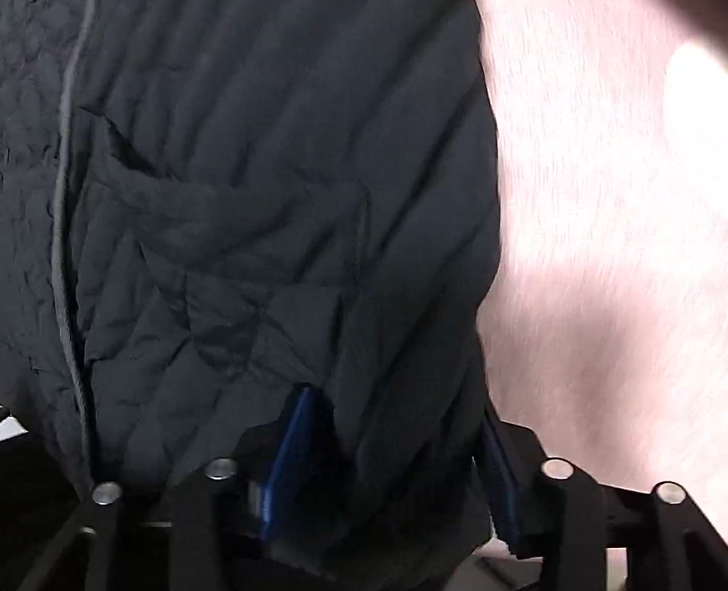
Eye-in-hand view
Where along the depth axis is the spot at (269, 130), counting from the camera? A rough figure will do. Tell me briefly.
It's about 0.10 metres away.
what is distance of the spot at (224, 447) to the camera
A rough figure will do. Tell me briefly.
Roughly 0.12 metres from the viewpoint.
Which object has the greater depth, the spot at (396, 510) or the spot at (463, 30)? Tell me briefly.
Looks like the spot at (396, 510).
please estimate depth for the spot at (91, 473)
A rough figure will do. Tell me briefly.
The depth is 0.16 metres.
Compute the depth of the spot at (604, 310) in camera coordinates. A rough figure will do. Tell me briefly.
Looks like 0.10 metres.
